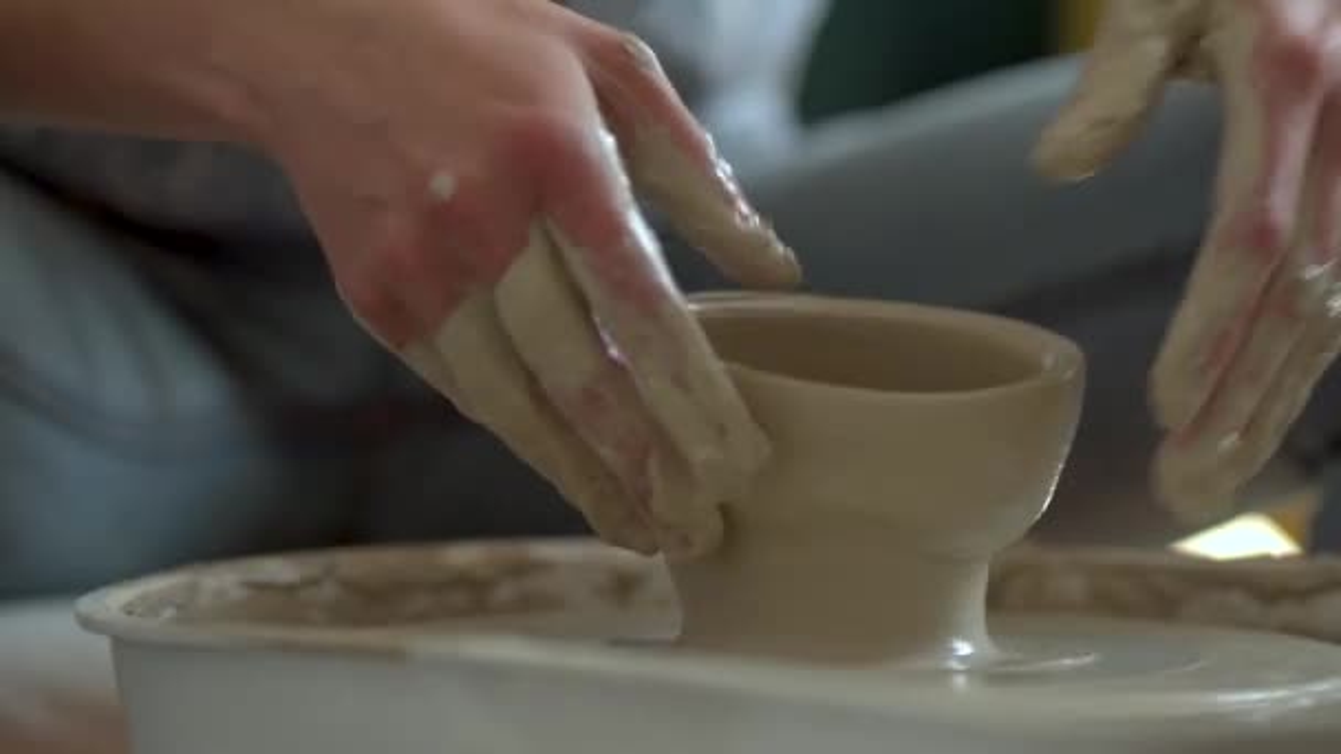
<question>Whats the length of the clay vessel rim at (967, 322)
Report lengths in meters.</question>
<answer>My estimate is 0.100 meters.</answer>
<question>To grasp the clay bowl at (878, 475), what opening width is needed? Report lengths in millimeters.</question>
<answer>It measures about 100 millimeters.</answer>
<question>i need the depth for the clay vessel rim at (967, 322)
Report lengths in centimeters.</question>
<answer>The camera is 81.9 centimeters from the clay vessel rim at (967, 322).</answer>
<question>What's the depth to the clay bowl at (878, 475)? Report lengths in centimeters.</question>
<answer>The camera is 77.0 centimeters from the clay bowl at (878, 475).</answer>
